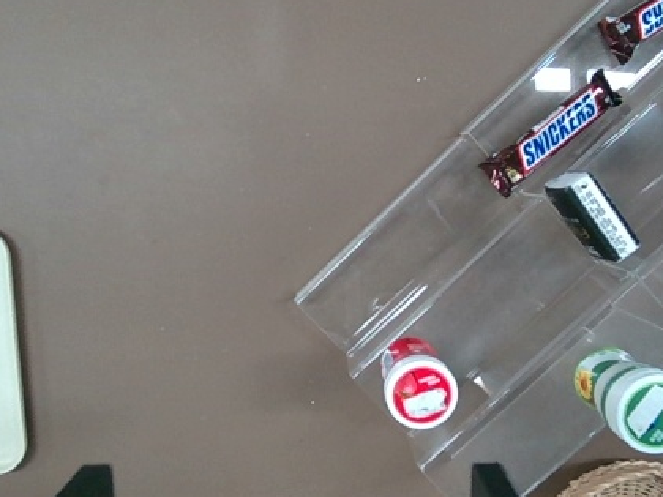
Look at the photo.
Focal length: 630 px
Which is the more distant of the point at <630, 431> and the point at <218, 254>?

point at <218, 254>

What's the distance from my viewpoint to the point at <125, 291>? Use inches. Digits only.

24.8

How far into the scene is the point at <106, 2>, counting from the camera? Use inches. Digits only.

23.8

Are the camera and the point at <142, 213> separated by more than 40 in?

No.

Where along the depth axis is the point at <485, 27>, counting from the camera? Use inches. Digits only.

23.6

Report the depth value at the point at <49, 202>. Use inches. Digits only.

24.6

